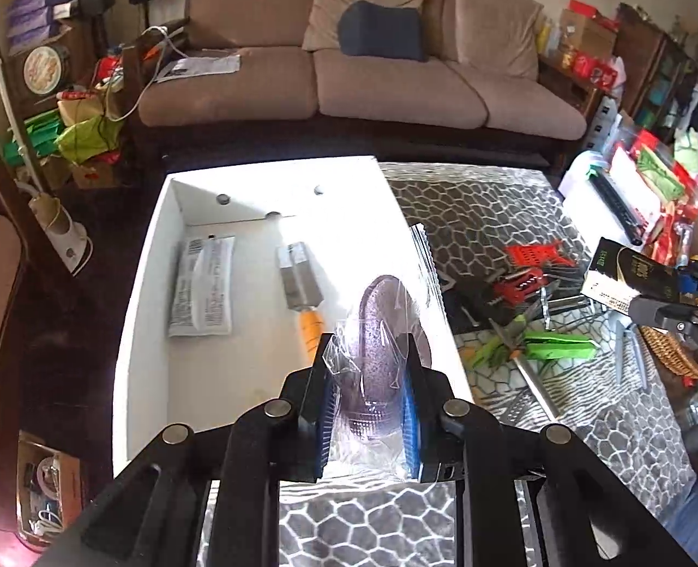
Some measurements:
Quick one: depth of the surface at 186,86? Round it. Approx. 33 in
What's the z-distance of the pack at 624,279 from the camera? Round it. Approx. 6 in
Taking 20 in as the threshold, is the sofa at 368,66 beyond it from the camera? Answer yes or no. Yes
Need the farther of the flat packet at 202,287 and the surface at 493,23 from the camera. The surface at 493,23
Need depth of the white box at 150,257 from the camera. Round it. Approx. 13 in
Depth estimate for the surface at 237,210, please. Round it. Approx. 19 in
